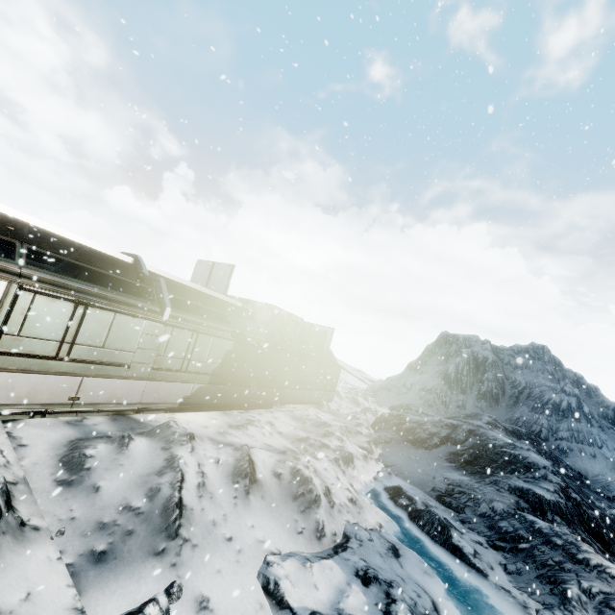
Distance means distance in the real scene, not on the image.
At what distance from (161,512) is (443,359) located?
3584cm

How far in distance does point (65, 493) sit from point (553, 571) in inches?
456

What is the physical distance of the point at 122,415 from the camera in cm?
888

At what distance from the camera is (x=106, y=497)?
18.6 feet

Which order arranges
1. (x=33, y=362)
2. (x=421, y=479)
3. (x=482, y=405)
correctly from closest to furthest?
(x=33, y=362)
(x=421, y=479)
(x=482, y=405)

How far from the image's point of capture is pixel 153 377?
375 inches

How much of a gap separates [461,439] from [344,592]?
14.8 metres

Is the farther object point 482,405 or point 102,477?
point 482,405

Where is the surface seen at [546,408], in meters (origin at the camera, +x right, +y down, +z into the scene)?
(20.65, 8.77, 26.59)

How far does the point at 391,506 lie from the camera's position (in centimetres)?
1055

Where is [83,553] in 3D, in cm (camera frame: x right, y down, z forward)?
(-345, 379, 473)

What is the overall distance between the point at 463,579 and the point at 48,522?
30.4ft

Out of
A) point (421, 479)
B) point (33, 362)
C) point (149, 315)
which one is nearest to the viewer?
point (33, 362)

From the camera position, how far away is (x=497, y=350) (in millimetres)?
35219

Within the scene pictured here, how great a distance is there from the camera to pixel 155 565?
16.2ft

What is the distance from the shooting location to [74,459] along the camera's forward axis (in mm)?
6133

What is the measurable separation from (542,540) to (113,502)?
11369mm

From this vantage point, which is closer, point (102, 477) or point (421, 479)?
point (102, 477)

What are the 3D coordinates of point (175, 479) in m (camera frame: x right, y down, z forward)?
(-2.71, 3.54, 6.30)

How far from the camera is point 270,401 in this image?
15.0 meters

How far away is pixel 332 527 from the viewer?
7625mm

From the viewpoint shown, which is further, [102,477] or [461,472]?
[461,472]

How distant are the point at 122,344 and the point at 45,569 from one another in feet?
17.1
